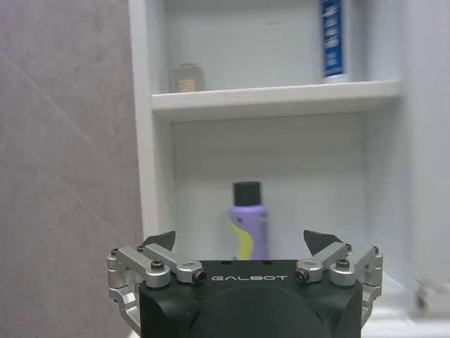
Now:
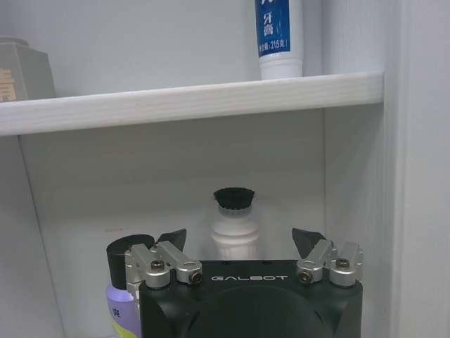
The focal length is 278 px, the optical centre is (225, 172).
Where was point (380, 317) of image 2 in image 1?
[404, 224]
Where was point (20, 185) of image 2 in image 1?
[173, 150]
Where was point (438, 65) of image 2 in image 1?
[428, 75]
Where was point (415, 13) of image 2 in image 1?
[414, 51]
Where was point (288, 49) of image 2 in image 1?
[343, 73]
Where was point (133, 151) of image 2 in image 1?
[240, 134]
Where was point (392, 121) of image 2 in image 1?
[406, 104]
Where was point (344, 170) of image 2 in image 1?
[378, 145]
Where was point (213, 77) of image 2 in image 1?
[293, 90]
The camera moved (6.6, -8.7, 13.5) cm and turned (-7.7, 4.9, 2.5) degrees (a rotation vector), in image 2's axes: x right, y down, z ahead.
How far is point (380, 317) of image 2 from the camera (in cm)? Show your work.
In image 1: (404, 224)
Lens distortion: small
With the camera's turn undone = (404, 224) rotated by (7.7, -4.9, -2.5) degrees = (371, 178)
Shift in y = 178 - 317 = -139 px
Pixels from centre = 178 - 172 = 6 px
Depth = (focal length * move down - pixels from centre * move ahead) / shift = (278 * (-8.7) - 6 * 13.5) / (-139) = (-2418.6 - 81) / (-139) = -2499.6 / (-139) = 18.0 cm
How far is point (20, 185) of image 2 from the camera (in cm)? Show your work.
In image 1: (173, 150)
Lens distortion: small
With the camera's turn undone = (173, 150) rotated by (7.7, -4.9, -2.5) degrees = (145, 114)
Shift in x = 145 - 20 = 125 px
Pixels from centre = 145 - 225 = -80 px
Depth = (focal length * move right - pixels from centre * move ahead) / shift = (278 * 6.6 - (-80) * 13.5) / 125 = (1834.8 - (-1080)) / 125 = 2914.8 / 125 = 23.3 cm
